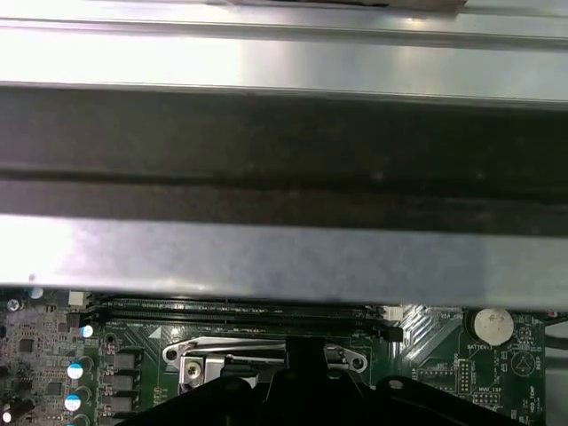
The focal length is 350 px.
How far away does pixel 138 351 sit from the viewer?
0.177m

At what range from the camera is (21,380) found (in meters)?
0.176

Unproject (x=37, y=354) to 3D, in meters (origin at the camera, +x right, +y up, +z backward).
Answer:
(-0.124, -0.070, -0.177)

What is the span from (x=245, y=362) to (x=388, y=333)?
0.071 m

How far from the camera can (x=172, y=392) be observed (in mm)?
175

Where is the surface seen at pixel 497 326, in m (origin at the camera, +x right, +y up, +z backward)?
(0.107, -0.054, -0.173)

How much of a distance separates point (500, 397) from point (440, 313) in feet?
0.169

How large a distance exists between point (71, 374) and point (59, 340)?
0.020 m

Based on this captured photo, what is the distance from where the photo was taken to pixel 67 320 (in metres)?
0.178

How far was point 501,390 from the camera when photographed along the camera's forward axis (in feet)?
0.579

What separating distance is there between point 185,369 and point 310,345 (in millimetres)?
70

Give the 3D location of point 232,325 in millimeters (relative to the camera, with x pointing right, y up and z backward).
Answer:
(-25, -54, -177)

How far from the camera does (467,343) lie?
7.00 inches

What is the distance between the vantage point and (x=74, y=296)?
6.35 inches

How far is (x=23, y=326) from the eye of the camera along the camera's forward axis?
0.178 metres

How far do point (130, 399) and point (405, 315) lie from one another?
14.1 centimetres

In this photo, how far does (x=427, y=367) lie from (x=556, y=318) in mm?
79

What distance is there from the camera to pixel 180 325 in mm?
177
